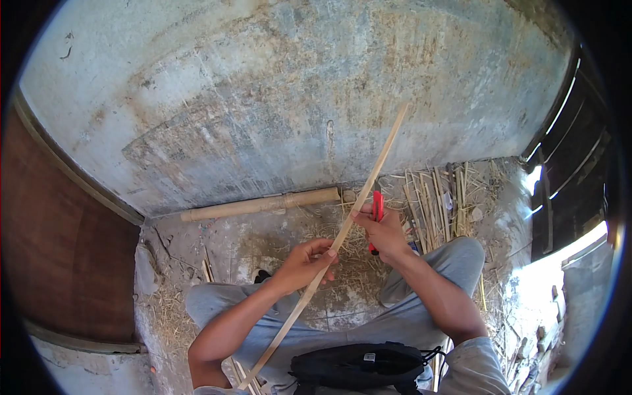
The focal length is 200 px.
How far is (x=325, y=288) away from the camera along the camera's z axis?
764mm

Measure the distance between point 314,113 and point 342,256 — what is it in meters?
0.556

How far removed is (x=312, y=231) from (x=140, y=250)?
1.008 metres

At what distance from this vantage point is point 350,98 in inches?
22.38

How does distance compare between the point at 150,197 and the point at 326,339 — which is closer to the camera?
the point at 326,339

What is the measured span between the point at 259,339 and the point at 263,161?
0.626 m

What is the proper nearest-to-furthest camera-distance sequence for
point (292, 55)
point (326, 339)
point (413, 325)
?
point (413, 325)
point (326, 339)
point (292, 55)

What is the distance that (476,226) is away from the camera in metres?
0.735

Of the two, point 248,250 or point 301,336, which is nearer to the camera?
point 301,336

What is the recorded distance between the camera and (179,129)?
0.559 metres

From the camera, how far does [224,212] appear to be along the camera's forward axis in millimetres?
926

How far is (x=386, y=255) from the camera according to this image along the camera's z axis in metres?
0.331

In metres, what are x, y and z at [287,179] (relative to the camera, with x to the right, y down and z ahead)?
(-0.096, -0.082, 0.906)

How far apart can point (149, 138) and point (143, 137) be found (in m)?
0.031

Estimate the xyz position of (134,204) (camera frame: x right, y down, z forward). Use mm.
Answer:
(-1034, 40, 873)

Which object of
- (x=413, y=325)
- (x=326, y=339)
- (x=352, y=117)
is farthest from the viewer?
(x=352, y=117)

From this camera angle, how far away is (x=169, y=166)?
700 mm

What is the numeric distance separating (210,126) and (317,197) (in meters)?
0.542

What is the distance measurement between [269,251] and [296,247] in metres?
0.540

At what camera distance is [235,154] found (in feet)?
2.369

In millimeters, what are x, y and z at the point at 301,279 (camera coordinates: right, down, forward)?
(-14, 141, 330)

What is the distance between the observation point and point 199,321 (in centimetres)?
32.9

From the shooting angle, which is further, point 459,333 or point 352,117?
point 352,117
